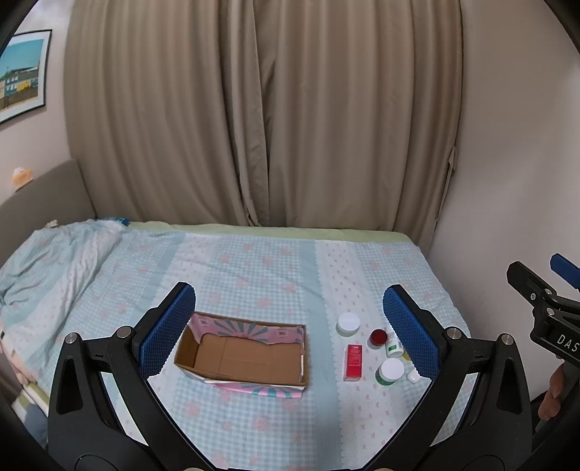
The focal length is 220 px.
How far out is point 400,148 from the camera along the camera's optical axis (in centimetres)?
83.2

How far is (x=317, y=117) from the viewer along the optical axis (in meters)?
0.799

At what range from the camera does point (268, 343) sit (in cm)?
58.7

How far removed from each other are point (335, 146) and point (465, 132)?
0.627 metres

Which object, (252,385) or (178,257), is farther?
(178,257)

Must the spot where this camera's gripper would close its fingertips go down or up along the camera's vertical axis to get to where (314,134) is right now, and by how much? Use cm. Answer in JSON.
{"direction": "up", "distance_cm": 39.8}

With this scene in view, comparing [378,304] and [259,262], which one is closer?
[378,304]

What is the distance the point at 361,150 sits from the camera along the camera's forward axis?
84.8 cm

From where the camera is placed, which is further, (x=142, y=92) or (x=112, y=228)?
(x=112, y=228)

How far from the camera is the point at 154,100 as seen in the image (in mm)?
768

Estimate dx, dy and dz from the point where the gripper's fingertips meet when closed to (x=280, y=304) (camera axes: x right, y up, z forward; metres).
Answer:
(-0.030, -0.238, 0.611)

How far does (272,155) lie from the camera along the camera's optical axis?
0.938 meters

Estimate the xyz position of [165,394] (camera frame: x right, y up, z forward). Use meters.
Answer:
(-0.335, -0.457, 0.400)

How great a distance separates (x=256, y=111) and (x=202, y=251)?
25.73 inches

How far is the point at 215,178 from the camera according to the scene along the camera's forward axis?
0.970m

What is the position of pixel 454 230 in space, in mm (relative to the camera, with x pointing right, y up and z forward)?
(773, -24, 839)

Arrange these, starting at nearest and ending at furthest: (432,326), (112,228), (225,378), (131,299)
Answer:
(432,326)
(225,378)
(131,299)
(112,228)

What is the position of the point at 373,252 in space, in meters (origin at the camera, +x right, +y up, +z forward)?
(0.403, -0.130, 1.005)

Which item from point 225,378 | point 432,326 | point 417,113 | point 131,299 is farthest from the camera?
point 417,113

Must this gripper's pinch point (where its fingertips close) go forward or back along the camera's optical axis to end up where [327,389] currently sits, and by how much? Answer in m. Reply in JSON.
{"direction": "forward", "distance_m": 0.343}

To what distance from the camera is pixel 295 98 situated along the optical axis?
2.609 ft

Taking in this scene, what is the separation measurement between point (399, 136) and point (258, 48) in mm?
685

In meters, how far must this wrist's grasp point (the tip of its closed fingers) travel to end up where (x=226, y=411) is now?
0.533

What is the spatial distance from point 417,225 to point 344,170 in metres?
0.522

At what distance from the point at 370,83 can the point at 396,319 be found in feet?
2.888

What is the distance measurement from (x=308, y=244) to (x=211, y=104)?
76.3 centimetres

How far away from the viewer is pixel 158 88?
2.425 feet
